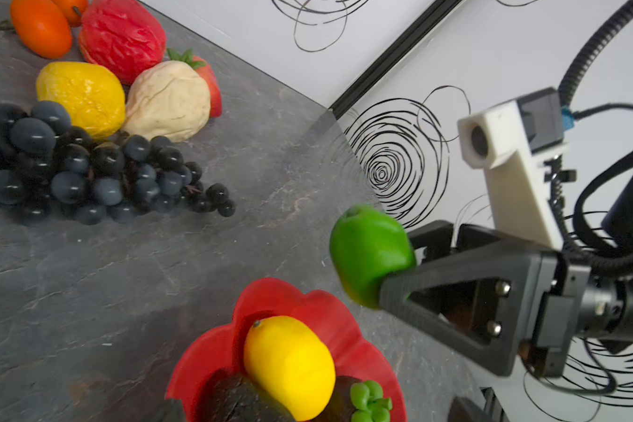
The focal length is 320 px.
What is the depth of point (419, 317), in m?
0.172
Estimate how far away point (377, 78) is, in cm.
81.2
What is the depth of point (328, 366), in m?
0.249
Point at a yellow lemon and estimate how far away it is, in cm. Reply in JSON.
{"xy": [288, 361], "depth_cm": 22.7}
